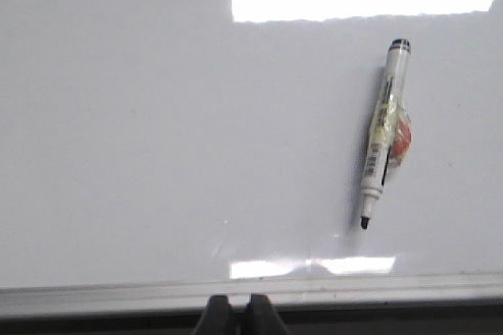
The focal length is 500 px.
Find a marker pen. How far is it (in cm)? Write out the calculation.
Pixel: (388, 109)
Opposite edges: (361, 223), (405, 39)
Size in the image = sqrt((405 - 361)**2 + (223 - 39)**2) = 189 px
Actual size ~ 13.4 cm
Depth = focal length * actual size / size in the image = 500 * 13.4 / 189 = 35.4 cm
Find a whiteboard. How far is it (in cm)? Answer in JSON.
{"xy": [113, 132], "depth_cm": 34.9}
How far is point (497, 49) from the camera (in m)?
0.382
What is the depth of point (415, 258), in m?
0.344
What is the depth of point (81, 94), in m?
0.354
